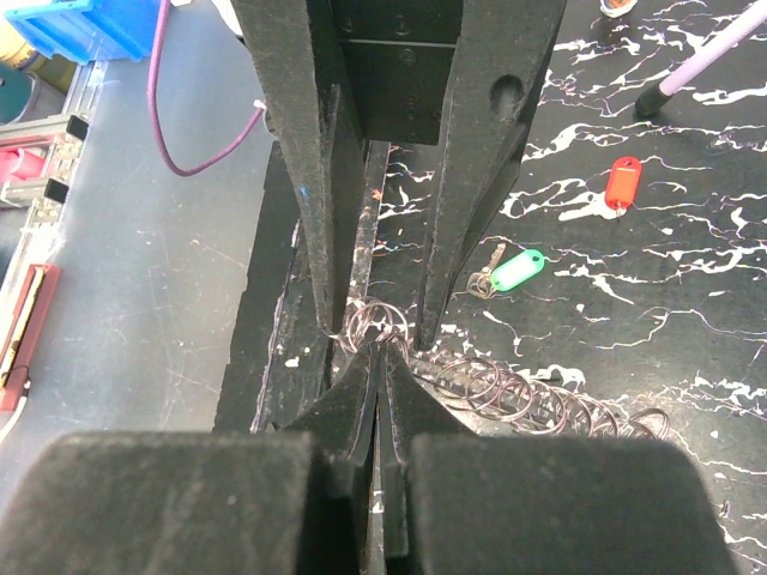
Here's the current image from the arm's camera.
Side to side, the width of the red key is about 2.2 centimetres.
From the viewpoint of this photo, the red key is 39.3 centimetres away.
